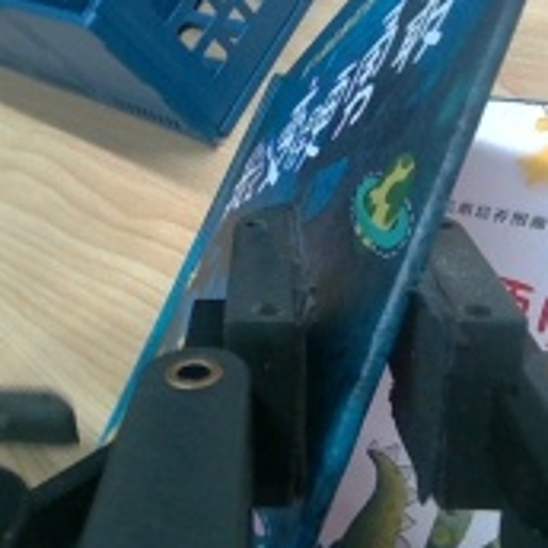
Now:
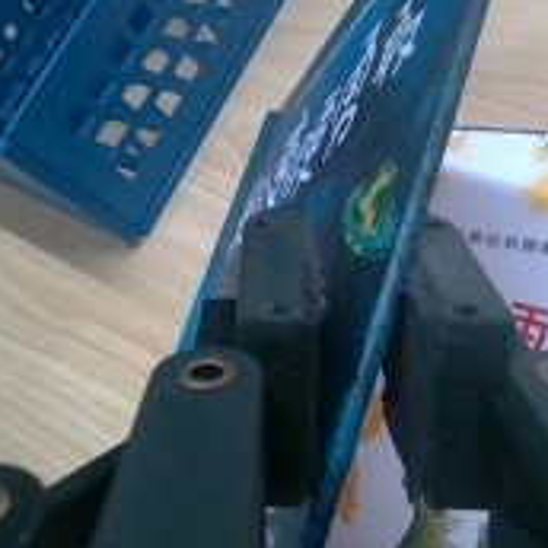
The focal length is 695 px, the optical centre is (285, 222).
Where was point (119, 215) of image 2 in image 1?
[200, 110]
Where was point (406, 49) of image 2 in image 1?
moved
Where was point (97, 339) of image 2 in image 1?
[173, 238]
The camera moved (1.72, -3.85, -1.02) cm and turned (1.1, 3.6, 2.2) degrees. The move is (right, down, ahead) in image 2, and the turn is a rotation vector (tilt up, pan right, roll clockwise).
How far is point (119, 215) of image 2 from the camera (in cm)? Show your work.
Same point in image 1: (200, 110)
Lens distortion: small
With the camera's turn undone = (200, 110) rotated by (-1.1, -3.6, -2.2) degrees = (152, 127)
Shift in y = 127 − 215 = -88 px
Pixels from centre = 127 − 222 = -95 px
Depth = (focal length × move down − pixels from centre × move ahead) / shift = (695 × (-3.85) − (-95) × (-1.02)) / (-88) = (-2675.75 − 96.9) / (-88) = -2772.65 / (-88) = 31.5 cm
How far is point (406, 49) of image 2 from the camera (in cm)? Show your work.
Same point in image 1: it moved, so can't triangulate
Estimated depth ≈ 12.8 cm
